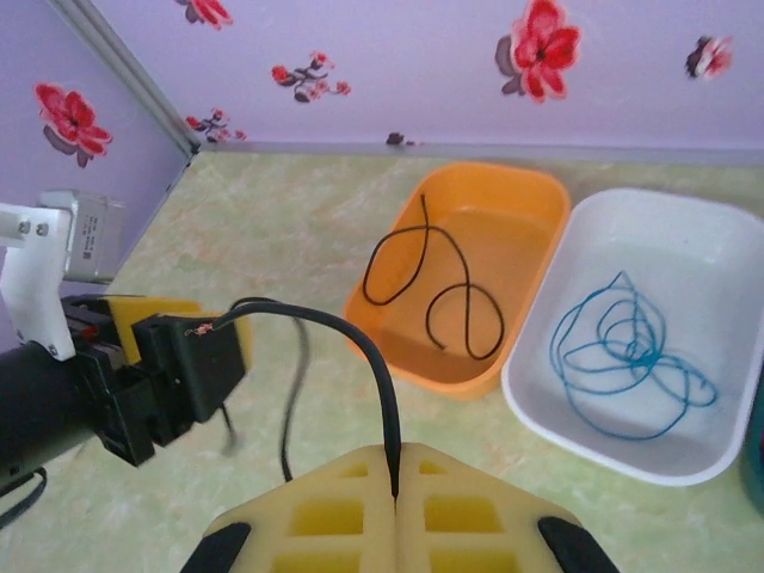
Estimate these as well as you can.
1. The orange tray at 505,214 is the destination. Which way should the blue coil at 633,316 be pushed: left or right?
Left.
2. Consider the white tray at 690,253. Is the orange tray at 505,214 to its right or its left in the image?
Left.
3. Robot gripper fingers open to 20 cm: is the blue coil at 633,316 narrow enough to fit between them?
Yes.
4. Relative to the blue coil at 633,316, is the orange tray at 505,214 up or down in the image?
Up.
